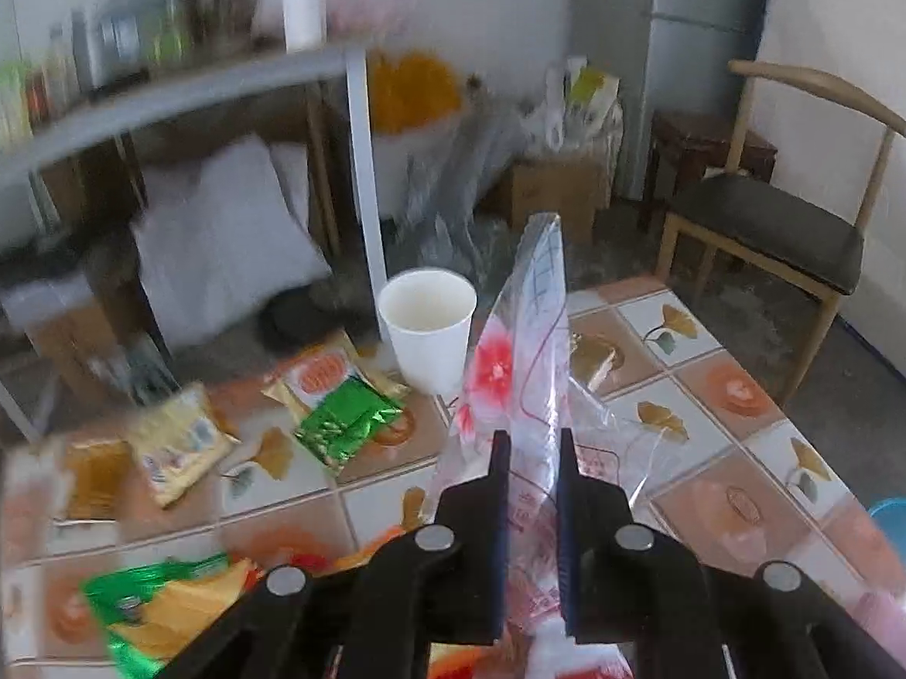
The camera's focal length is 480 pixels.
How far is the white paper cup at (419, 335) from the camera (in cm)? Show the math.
Physical span: about 9.8 cm
Edges: (410, 385), (433, 268)
Span in the image = sqrt((433 - 410)^2 + (385 - 268)^2) = 119 px
Depth = focal length * physical span / span in the image = 480 * 9.8 / 119 = 39.5 cm
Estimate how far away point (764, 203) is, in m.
0.928
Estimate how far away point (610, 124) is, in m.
1.570
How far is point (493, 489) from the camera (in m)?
0.090
